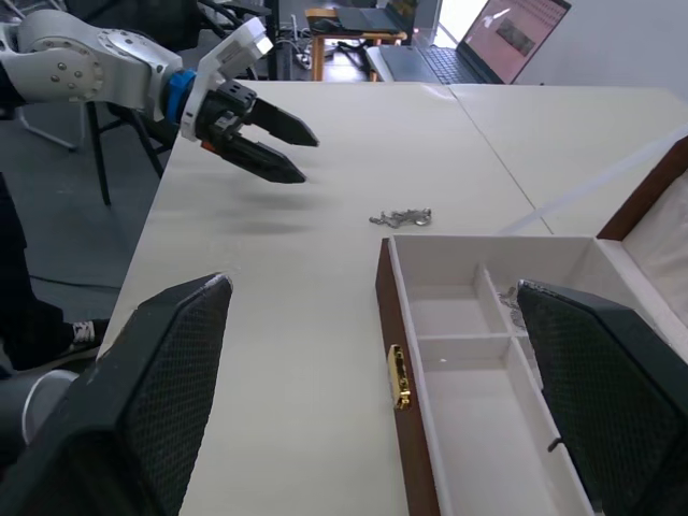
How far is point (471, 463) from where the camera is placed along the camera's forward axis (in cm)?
24.7

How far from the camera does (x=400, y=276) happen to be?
0.931 ft

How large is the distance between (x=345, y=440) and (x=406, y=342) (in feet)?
0.24

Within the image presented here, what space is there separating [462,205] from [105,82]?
358mm

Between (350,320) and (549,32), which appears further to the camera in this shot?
(549,32)

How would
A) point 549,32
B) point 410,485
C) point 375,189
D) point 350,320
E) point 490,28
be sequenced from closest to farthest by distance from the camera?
1. point 410,485
2. point 350,320
3. point 375,189
4. point 549,32
5. point 490,28

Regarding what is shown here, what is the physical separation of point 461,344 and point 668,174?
0.633ft

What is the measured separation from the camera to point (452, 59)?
4.003ft

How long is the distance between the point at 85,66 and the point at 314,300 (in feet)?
0.89

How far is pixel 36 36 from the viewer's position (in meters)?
0.33

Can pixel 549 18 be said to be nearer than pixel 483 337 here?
No

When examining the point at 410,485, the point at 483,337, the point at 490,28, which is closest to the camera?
the point at 410,485

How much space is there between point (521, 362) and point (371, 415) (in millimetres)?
105

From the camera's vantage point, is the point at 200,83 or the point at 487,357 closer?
the point at 487,357

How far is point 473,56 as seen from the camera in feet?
3.81

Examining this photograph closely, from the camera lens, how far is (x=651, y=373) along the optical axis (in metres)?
0.06

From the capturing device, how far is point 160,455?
0.06 m

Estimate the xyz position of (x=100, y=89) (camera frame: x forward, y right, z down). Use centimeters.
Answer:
(36.3, -21.2, -14.6)

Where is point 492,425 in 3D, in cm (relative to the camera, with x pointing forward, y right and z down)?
(26.5, 9.5, 10.7)

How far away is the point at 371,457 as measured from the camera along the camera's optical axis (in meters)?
0.25

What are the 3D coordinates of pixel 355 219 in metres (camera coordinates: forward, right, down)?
(0.417, 0.012, -0.036)

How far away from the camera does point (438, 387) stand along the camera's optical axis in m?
0.28

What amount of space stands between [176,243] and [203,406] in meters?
0.32
